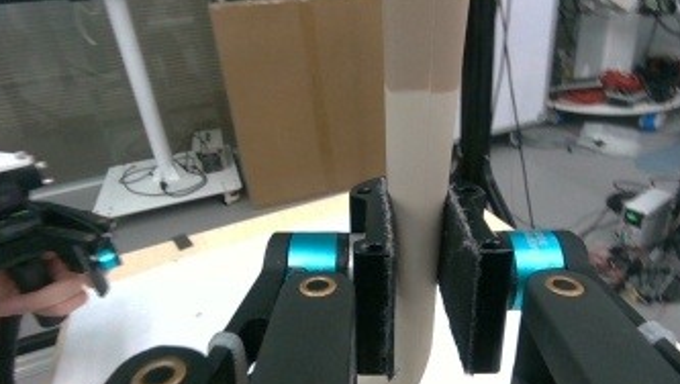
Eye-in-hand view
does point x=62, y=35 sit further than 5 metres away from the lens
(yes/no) No.
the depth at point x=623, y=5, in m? 2.33 metres.
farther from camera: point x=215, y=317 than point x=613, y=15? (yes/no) No.
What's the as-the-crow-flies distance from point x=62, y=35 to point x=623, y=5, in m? 2.88 metres.
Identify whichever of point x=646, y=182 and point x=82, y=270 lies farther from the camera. Point x=646, y=182.
